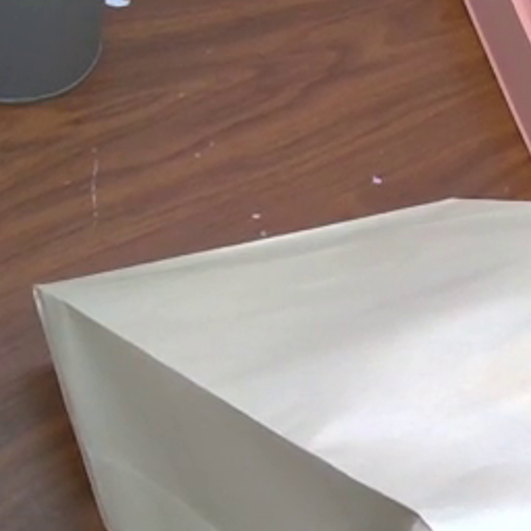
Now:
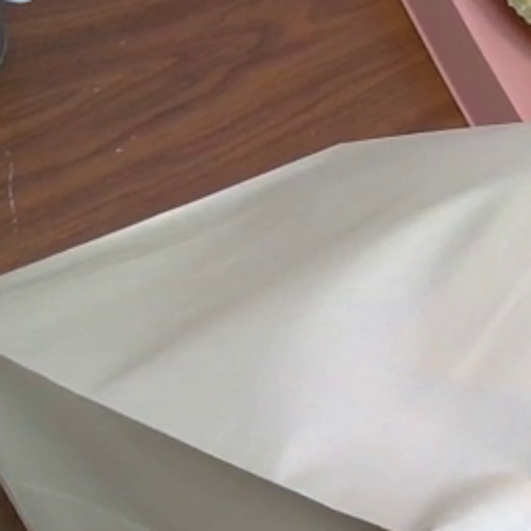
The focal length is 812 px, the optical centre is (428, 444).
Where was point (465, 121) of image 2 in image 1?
[530, 156]
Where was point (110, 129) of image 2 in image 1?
[191, 134]
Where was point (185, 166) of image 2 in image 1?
[259, 175]
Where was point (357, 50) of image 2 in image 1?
[430, 75]
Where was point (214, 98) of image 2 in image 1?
[291, 111]
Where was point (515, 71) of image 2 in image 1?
out of view
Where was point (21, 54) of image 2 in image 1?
[114, 56]
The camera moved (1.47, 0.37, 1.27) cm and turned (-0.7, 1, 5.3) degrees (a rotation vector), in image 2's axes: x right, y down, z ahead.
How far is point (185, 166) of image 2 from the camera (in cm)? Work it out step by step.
Same point in image 1: (259, 175)
Lens distortion: small
Without the rotation = (259, 175) rotated by (0.7, -1, -5.3) degrees = (219, 180)
Shift in x = 219 - 185 = 34 px
Pixels from centre = 219 - 428 = -209 px
Depth = (focal length · move right - pixels from centre · move ahead) / shift = (812 · 1.47 - (-209) · 1.27) / 34 = (1193.64 - (-265.43)) / 34 = 1459.07 / 34 = 42.9 cm
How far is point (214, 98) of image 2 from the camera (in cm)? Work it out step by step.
Same point in image 1: (291, 111)
Lens distortion: small
Without the rotation = (291, 111) rotated by (0.7, -1, -5.3) degrees = (245, 113)
Shift in x = 245 - 214 = 31 px
Pixels from centre = 245 - 428 = -183 px
Depth = (focal length · move right - pixels from centre · move ahead) / shift = (812 · 1.47 - (-183) · 1.27) / 31 = (1193.64 - (-232.41)) / 31 = 1426.05 / 31 = 46.0 cm
